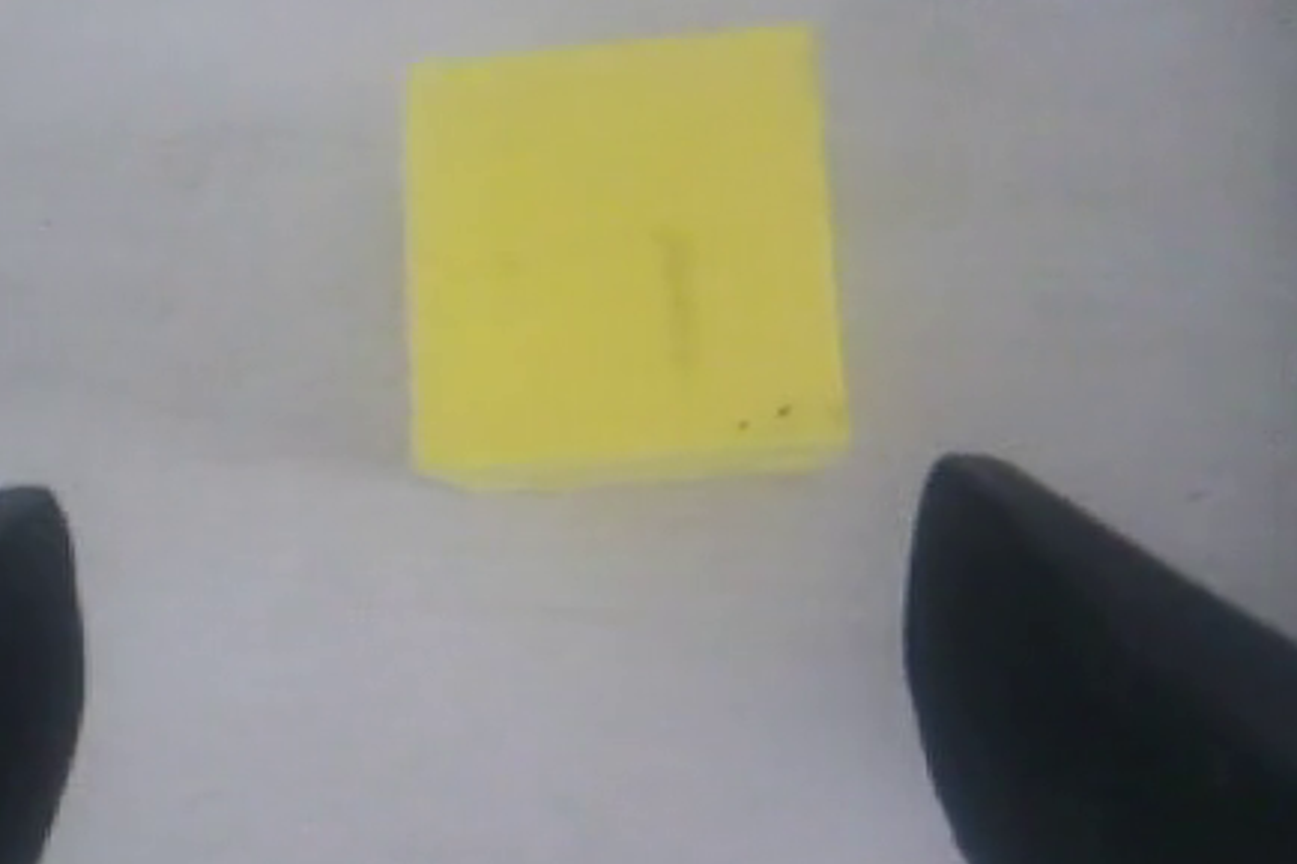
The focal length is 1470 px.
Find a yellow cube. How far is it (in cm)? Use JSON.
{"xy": [620, 201], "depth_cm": 22.0}
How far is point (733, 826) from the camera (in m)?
0.25
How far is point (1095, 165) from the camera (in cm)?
27.1
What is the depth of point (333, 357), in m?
0.28
